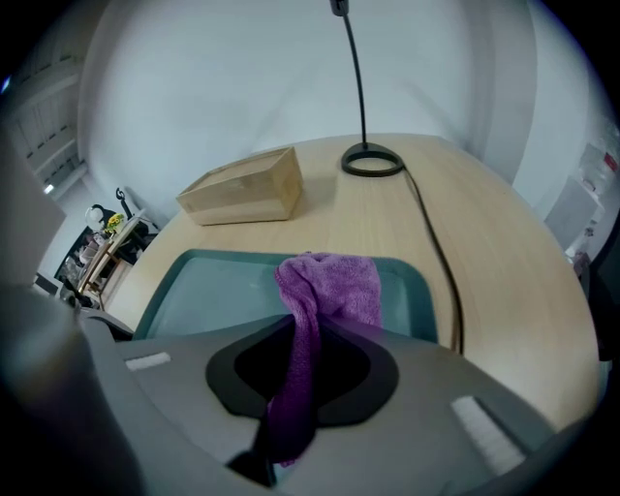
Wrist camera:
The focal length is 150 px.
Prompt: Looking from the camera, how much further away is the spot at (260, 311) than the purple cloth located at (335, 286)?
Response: ~3.1 centimeters

